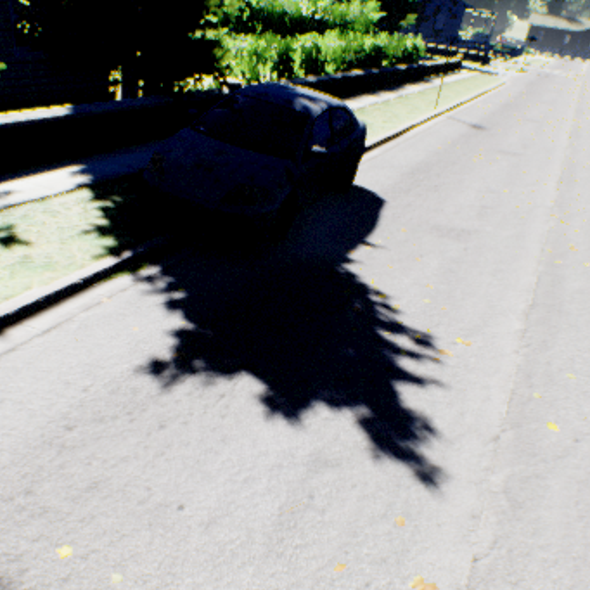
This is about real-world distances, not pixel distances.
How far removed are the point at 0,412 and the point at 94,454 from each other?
34.0 inches

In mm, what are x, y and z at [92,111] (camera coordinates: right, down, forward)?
(-3579, -3193, 9977)

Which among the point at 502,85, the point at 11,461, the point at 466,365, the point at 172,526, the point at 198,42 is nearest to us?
the point at 172,526

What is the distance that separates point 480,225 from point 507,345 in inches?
162

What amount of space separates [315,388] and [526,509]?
1.90m

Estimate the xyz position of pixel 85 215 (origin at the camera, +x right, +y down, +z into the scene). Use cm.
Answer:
(-280, -103, 744)

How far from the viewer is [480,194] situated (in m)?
11.5

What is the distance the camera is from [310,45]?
18711 mm

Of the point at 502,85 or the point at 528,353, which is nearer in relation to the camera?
the point at 528,353

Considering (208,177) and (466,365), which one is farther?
(208,177)

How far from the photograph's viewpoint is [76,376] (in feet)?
15.0

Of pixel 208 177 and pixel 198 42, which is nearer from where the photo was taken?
pixel 208 177

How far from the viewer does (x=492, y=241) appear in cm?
901

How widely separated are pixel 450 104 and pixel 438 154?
31.5 feet

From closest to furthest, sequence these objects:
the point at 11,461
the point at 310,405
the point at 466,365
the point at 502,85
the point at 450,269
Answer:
1. the point at 11,461
2. the point at 310,405
3. the point at 466,365
4. the point at 450,269
5. the point at 502,85

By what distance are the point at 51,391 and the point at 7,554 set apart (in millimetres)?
1519

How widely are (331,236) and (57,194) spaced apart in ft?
13.1

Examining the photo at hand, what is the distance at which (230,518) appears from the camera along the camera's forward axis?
11.4 feet

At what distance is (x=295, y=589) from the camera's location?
309cm

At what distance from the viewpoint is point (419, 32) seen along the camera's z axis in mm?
71765

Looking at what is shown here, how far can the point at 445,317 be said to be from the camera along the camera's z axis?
6.42 meters

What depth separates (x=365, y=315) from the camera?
6192 mm

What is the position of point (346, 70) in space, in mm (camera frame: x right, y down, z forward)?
(1999, -8677, 22316)
